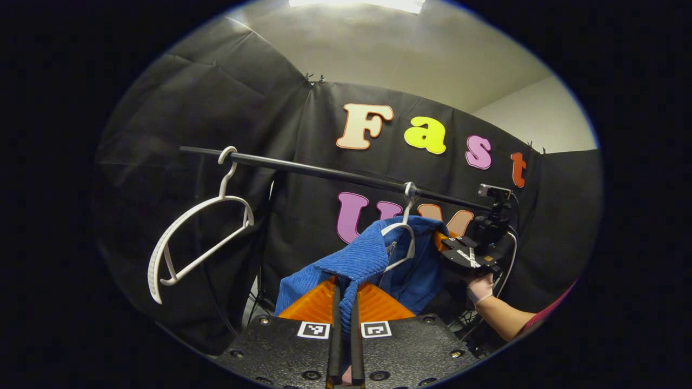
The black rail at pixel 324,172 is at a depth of 28 centimetres.
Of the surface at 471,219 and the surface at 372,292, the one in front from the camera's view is the surface at 372,292.
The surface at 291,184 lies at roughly 94 centimetres from the camera.
